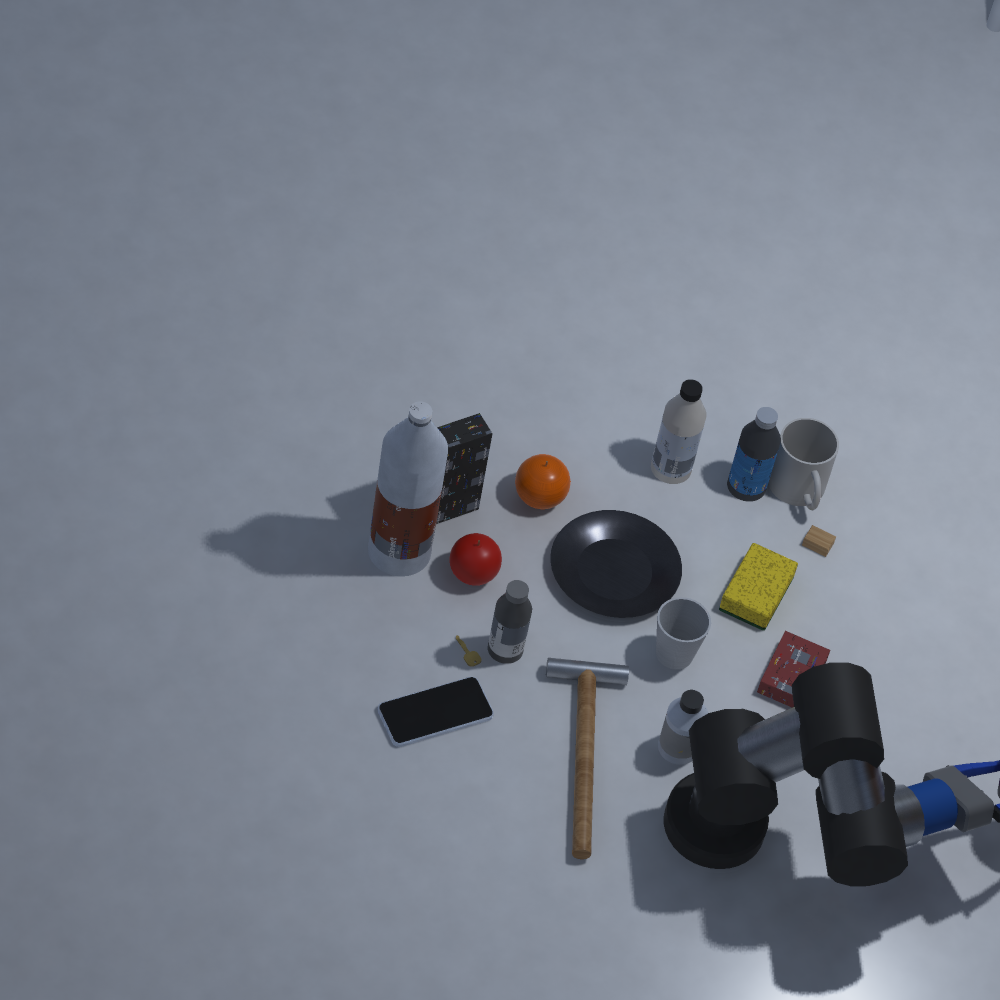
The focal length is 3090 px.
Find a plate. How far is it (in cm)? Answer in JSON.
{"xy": [616, 563], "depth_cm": 430.6}
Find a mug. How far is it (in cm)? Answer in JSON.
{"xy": [804, 462], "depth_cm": 433.4}
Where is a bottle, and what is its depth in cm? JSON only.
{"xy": [510, 623], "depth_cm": 411.2}
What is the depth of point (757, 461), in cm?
433.1
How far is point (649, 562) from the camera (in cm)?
431.3
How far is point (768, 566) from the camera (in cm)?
429.4
